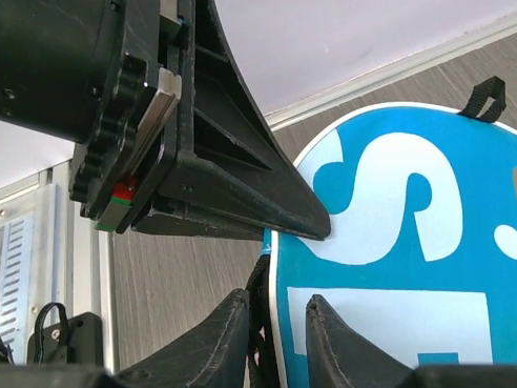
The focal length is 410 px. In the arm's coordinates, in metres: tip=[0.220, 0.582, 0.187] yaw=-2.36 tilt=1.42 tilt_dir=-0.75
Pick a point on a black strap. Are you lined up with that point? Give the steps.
Black strap: pixel (493, 88)
Going straight down, the gripper lands at: (276, 303)
Offset right in the picture ~ 0.114 m
Offset up in the picture ~ 0.136 m
Picture right, in the arm's axes = (cos(yaw), sin(yaw)) = (cos(-2.36), sin(-2.36)) = (-0.710, -0.704)
Picture up, in the arm's axes = (-sin(yaw), cos(yaw)) = (0.704, -0.710)
Move = offset right * picture right + offset up * picture up = 0.114 * (-0.710, -0.704) + 0.136 * (0.704, -0.710) = (0.015, -0.177) m
Target = tip + move = (0.220, 0.582) + (0.015, -0.177) = (0.235, 0.405) m
Length of the move = sqrt(0.015**2 + (-0.177)**2) = 0.178 m
Lined up (within 0.02 m)? 0.178 >= 0.02, so no
